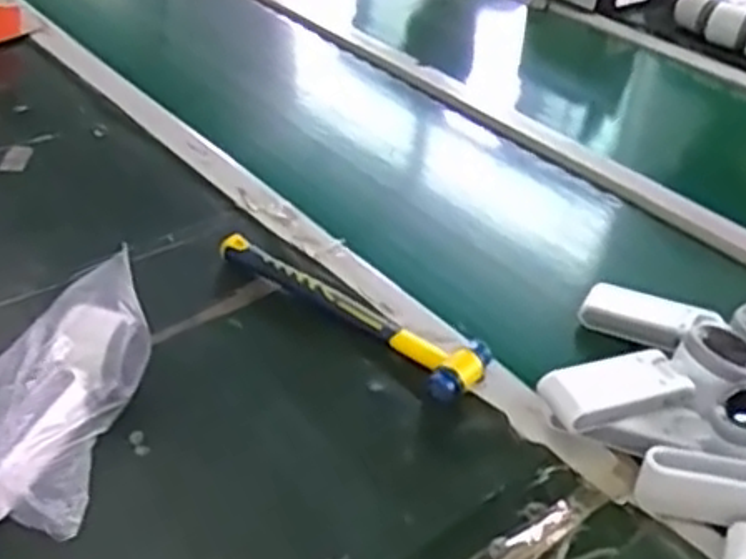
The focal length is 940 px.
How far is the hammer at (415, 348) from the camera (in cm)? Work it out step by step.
Edges: (219, 249), (485, 371)
Physical size across the view ≈ 23.4 cm
Size in pixels = √((485 − 219)² + (371 − 249)²) = 293 px
Depth = focal length × physical size ÷ size in pixels = 940 × 23.4 ÷ 293 = 75.1 cm
